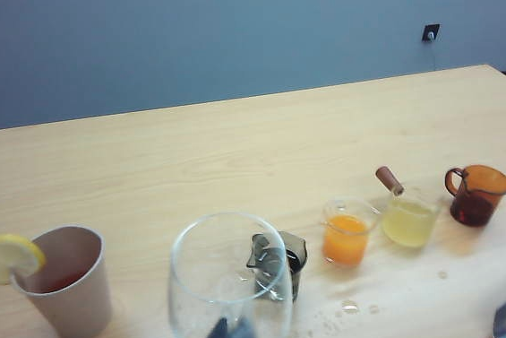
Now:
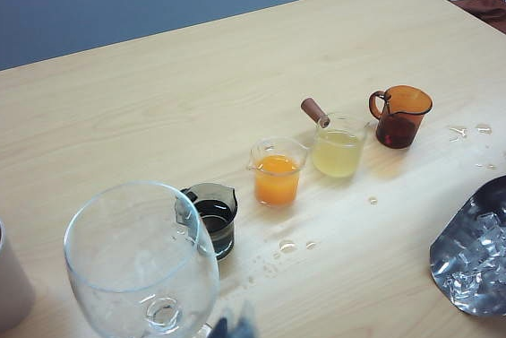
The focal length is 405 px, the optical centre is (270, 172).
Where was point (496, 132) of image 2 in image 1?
out of view
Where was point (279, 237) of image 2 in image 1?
[343, 296]
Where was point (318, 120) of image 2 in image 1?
[392, 188]
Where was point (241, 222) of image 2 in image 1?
[306, 275]
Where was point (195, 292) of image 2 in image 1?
[270, 320]
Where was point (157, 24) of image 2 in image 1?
[243, 90]
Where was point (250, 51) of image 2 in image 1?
[330, 119]
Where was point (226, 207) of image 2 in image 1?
[295, 257]
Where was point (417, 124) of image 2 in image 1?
[495, 204]
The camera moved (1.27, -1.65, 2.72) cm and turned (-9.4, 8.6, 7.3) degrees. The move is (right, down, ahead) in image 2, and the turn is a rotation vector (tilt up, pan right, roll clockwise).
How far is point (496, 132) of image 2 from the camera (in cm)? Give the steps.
Same point in image 1: out of view, so can't triangulate
Estimated depth ≈ 56.9 cm
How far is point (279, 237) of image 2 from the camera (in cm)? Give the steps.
Same point in image 1: (343, 296)
Lens distortion: small
Without the rotation = (343, 296) rotated by (9.4, -8.6, -7.3) degrees = (290, 219)
Shift in y = 219 - 237 = -18 px
Pixels from centre = 219 - 172 = 47 px
Depth = (focal length · move down - pixels from centre · move ahead) / shift = (405 · (-1.65) - 47 · 2.72) / (-18) = (-668.25 - 127.84) / (-18) = -796.09 / (-18) = 44.2 cm
